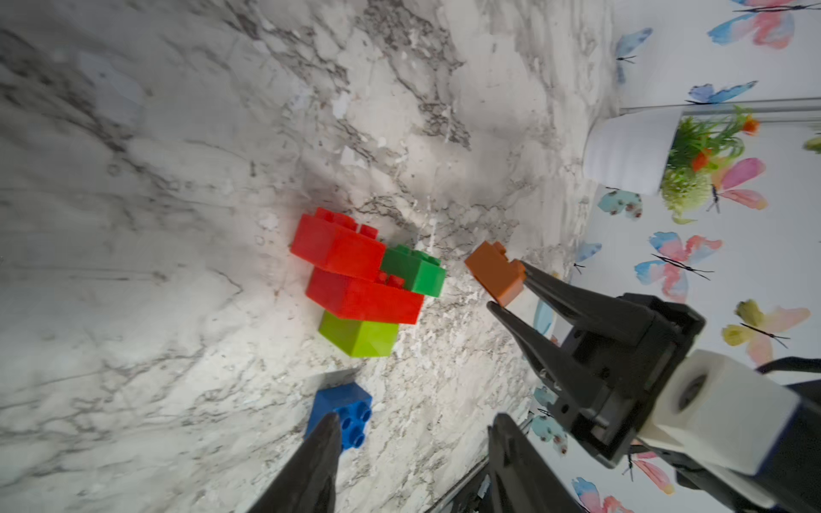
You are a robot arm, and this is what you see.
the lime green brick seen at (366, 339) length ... 4 cm
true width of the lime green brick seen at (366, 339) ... 2 cm
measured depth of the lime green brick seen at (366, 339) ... 16 cm
